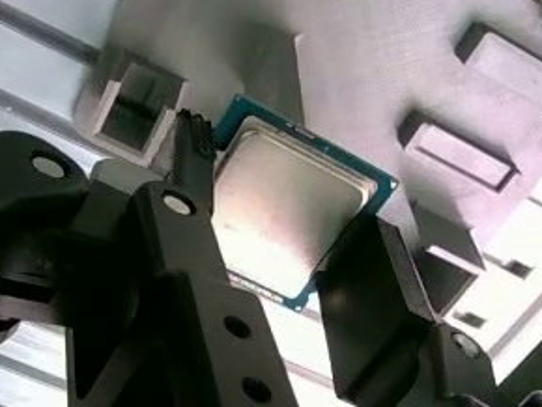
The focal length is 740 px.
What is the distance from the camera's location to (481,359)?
124 millimetres

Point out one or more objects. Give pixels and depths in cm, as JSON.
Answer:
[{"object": "cpu", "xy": [292, 206], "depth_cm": 15.6}]

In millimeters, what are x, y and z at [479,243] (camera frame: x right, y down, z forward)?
(109, 21, 396)

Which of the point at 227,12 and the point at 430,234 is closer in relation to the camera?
the point at 227,12

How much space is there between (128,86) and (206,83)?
0.04 m

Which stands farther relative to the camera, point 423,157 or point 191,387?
point 423,157

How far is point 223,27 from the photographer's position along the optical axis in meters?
0.34

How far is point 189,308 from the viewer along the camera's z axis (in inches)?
3.51

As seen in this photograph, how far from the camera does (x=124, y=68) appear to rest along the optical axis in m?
0.32

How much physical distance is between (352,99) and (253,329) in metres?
0.27

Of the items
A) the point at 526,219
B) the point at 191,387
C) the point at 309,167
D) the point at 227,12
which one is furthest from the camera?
the point at 526,219

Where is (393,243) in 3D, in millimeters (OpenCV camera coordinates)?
(24, 8, 149)

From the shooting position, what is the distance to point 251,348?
0.09m

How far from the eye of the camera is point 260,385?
0.274 feet

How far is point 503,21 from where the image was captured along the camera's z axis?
1.112 ft

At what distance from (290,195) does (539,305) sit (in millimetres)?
312

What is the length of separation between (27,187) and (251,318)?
0.04 metres

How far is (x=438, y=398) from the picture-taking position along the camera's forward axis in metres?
0.11
